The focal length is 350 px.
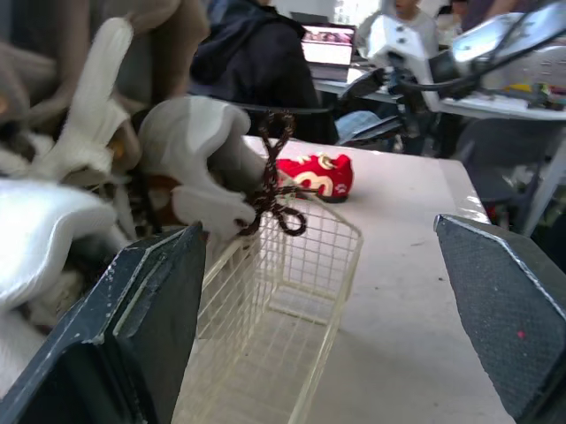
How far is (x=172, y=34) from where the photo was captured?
0.217 meters

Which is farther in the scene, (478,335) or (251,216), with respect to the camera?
(251,216)

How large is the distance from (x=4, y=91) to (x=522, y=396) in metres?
0.183

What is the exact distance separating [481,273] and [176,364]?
71 mm

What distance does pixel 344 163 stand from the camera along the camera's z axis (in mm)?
534

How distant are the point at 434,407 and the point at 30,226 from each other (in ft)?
0.981

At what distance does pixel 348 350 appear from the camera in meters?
0.314

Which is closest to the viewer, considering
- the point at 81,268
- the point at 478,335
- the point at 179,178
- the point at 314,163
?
the point at 478,335

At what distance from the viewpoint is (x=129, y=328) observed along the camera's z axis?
0.057m

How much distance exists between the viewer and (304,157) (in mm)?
543

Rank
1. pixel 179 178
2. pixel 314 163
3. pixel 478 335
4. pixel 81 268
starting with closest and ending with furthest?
pixel 478 335
pixel 81 268
pixel 179 178
pixel 314 163

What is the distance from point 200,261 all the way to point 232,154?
0.410 ft

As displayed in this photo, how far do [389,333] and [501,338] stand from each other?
0.930 ft

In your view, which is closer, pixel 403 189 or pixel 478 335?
pixel 478 335

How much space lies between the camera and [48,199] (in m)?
0.110

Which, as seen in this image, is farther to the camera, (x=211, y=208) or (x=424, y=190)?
(x=424, y=190)

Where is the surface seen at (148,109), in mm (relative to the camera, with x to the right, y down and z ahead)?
(-86, -63, 217)

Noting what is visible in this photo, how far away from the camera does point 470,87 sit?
1.108 feet

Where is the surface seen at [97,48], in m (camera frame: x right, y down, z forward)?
(-0.086, -0.075, 0.159)

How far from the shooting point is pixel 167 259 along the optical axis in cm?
7.4

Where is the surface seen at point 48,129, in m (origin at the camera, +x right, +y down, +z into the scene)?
(-0.107, -0.037, 0.156)

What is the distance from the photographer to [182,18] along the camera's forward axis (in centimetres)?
20.9

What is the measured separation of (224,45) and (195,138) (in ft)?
2.430
